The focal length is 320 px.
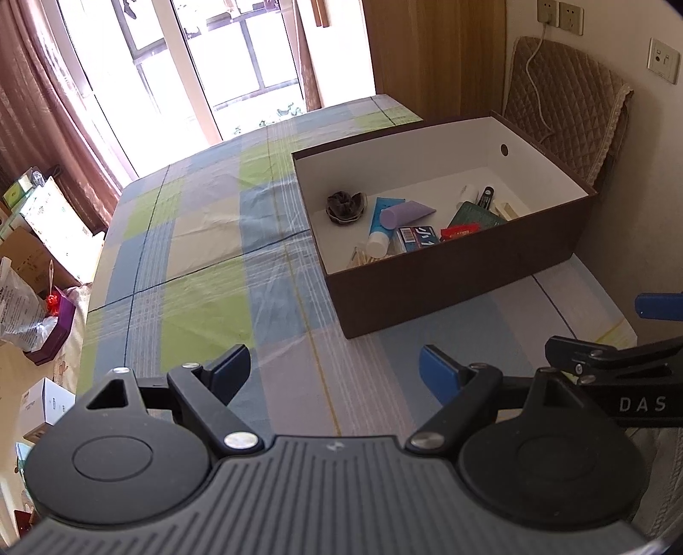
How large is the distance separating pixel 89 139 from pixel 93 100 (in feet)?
1.061

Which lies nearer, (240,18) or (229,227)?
(229,227)

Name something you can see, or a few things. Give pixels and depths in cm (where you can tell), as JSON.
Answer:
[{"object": "tablecloth", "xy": [192, 265], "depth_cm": 49.8}, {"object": "purple tube", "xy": [406, 212], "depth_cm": 41.7}, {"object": "blue packet", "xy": [416, 237], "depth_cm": 39.7}, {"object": "red packet", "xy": [461, 231]}, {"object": "brown cardboard box", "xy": [461, 273], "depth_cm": 32.0}, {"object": "dark scrunchie", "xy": [346, 205], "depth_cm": 47.0}]

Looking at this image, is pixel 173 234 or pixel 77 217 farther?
pixel 77 217

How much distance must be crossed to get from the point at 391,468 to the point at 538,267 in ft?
1.312

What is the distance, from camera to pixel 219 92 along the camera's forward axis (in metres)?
2.669

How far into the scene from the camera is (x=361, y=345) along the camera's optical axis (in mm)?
359

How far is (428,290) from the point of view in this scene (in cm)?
32.6

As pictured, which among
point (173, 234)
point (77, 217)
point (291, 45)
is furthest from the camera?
point (291, 45)

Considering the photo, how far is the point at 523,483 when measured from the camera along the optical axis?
4.1 centimetres

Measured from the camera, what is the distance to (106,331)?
0.441m

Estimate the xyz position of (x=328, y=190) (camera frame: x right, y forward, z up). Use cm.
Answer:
(-1.0, 49.4, 13.0)

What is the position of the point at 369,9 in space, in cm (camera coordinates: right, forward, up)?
(8.9, 61.1, 68.1)

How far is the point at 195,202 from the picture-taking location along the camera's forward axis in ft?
2.027

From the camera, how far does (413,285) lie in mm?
312

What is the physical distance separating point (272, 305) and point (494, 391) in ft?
1.189

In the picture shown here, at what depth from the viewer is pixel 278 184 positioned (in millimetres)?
597

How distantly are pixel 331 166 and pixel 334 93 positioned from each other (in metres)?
0.981
